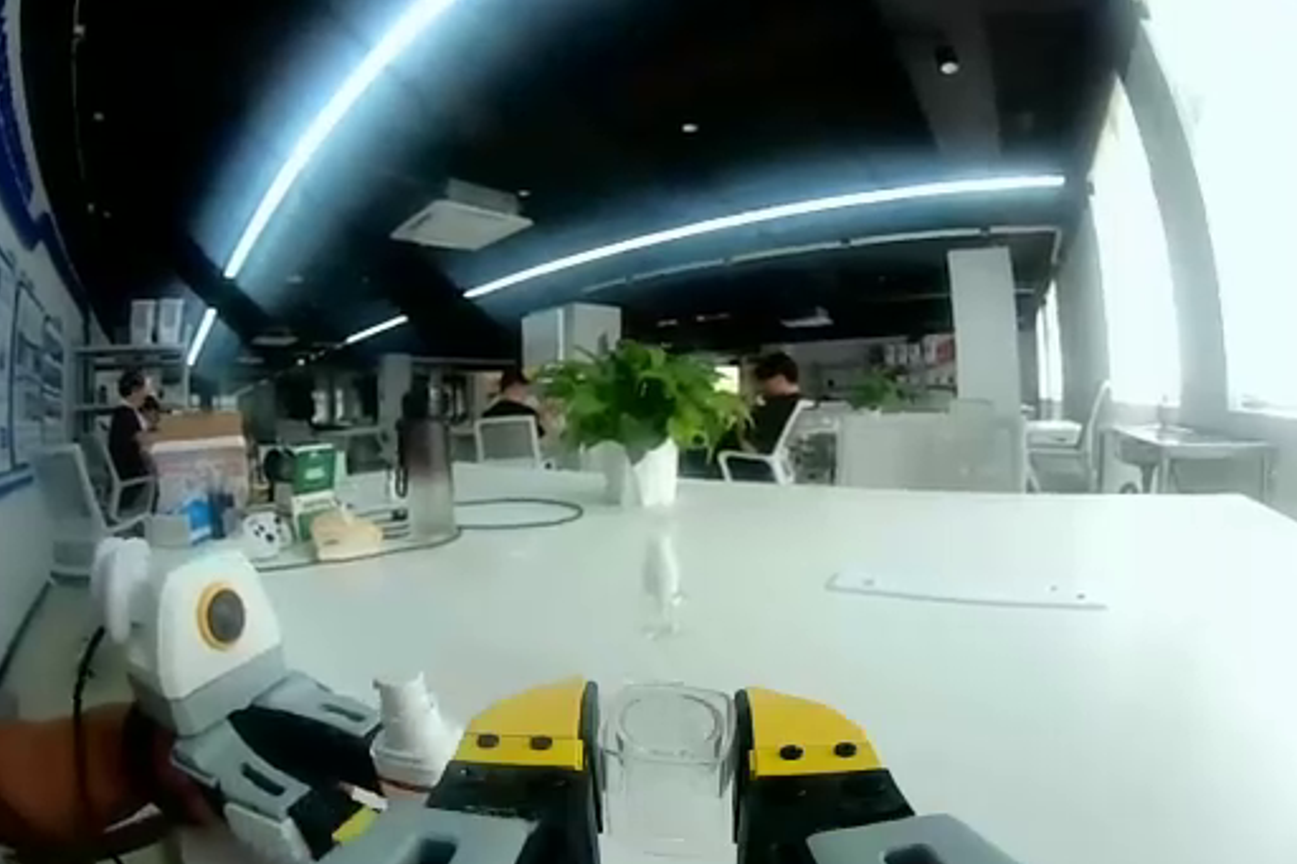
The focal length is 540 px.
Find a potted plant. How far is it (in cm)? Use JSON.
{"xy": [639, 401], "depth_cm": 92.4}
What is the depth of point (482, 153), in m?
2.954
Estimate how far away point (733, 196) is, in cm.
372.9
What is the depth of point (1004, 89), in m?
2.204
